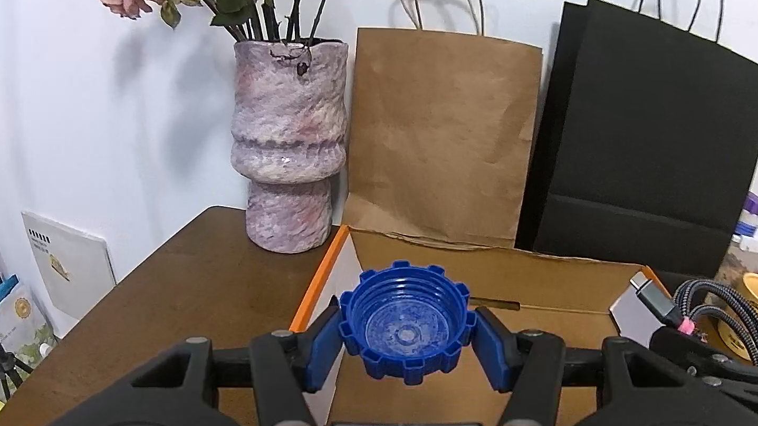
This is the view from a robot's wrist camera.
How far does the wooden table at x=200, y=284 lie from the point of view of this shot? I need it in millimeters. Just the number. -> 375
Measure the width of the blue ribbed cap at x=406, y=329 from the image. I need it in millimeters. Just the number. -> 50
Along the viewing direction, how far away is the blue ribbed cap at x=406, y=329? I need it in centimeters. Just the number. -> 14.9
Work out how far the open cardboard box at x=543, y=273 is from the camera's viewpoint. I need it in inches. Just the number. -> 15.3
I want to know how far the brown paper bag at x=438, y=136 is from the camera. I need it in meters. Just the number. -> 0.413
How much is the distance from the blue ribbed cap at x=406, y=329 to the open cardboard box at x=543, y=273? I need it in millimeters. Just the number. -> 278
